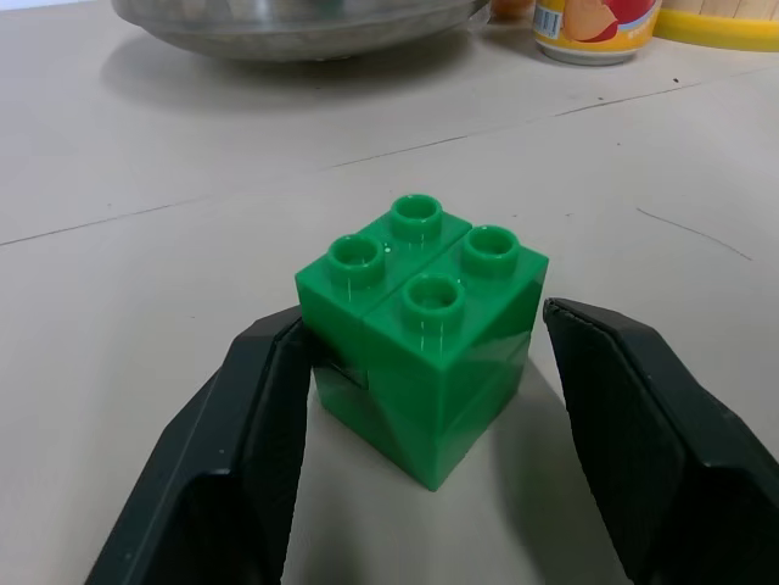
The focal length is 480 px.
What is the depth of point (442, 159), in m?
0.19
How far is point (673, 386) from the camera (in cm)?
6.5
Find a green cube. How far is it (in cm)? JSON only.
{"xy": [420, 346], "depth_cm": 7.4}
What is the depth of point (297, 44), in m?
0.21
